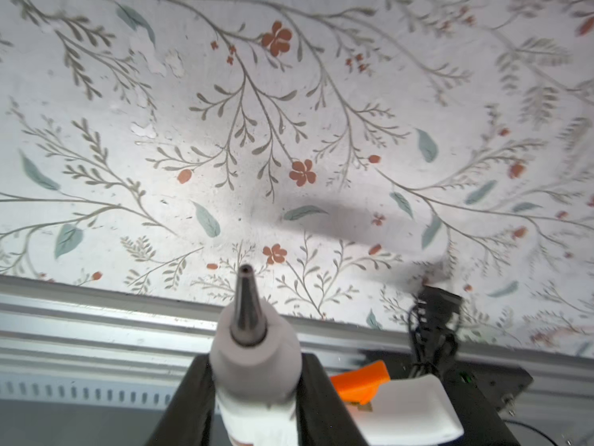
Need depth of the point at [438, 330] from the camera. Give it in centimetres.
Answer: Roughly 24.0cm from the viewpoint.
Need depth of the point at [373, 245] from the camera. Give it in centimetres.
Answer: Roughly 21.8cm from the viewpoint.
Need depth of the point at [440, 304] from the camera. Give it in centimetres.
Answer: Roughly 23.8cm from the viewpoint.
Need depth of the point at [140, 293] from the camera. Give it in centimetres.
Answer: Roughly 20.3cm from the viewpoint.
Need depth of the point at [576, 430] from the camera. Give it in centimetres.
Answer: Roughly 40.2cm from the viewpoint.
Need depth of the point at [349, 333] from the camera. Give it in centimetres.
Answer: Roughly 26.5cm from the viewpoint.
